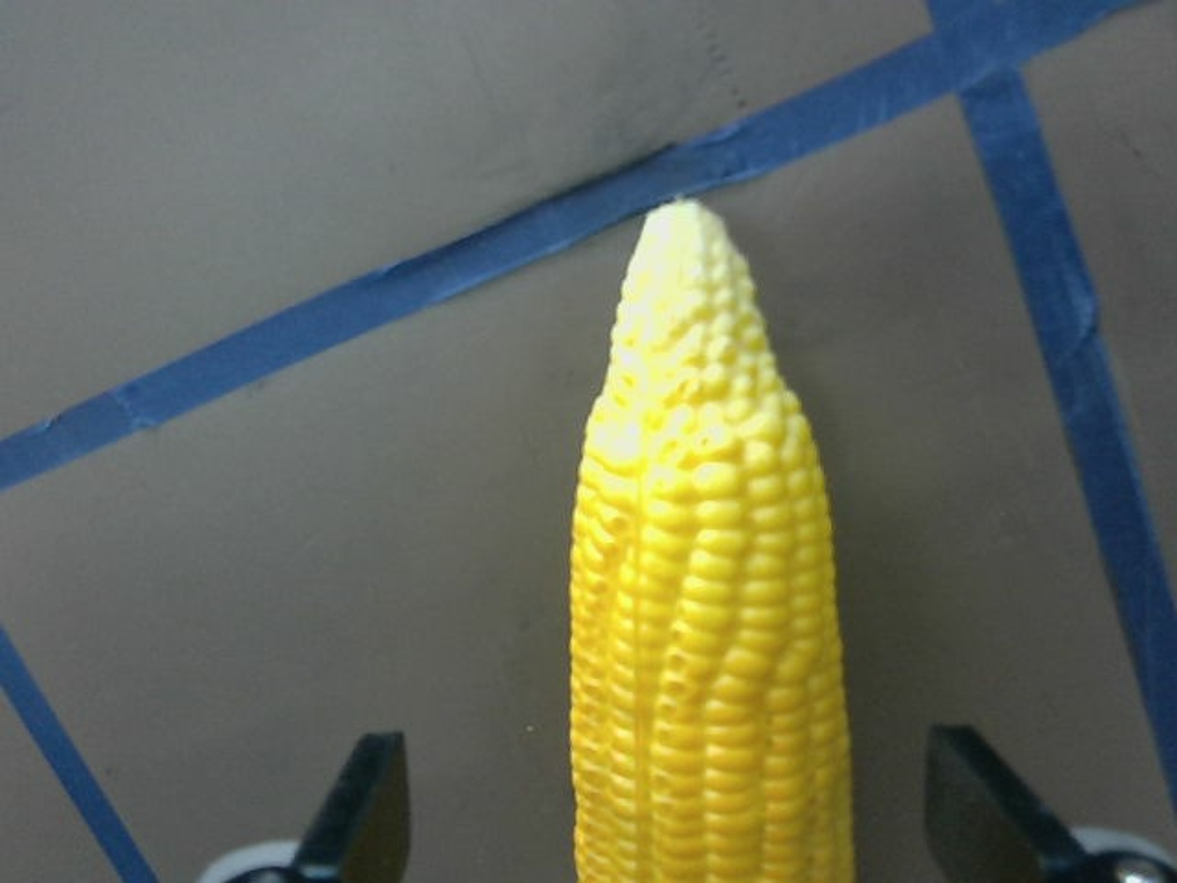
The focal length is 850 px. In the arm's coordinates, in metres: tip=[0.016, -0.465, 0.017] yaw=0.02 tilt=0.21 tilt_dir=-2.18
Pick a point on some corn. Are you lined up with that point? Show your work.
Corn: at (708, 709)
Going straight down, the gripper lands at: (659, 750)
Gap right in the picture ≈ 0.008 m
Gap up in the picture ≈ 0.025 m
Picture right, in the arm's axes = (cos(yaw), sin(yaw)) = (cos(0.02), sin(0.02)) = (1.000, 0.020)
Picture up, in the arm's axes = (-sin(yaw), cos(yaw)) = (-0.020, 1.000)
Move = gap right × picture right + gap up × picture up = 0.008 × (1.000, 0.020) + 0.025 × (-0.020, 1.000) = (0.007, 0.025) m
Goal = tip + move = (0.016, -0.465) + (0.007, 0.025) = (0.023, -0.440) m
Length of the move = √(0.007² + 0.025²) = 0.026 m
Lined up (within 0.02 m)? 0.026 ≥ 0.02, so no
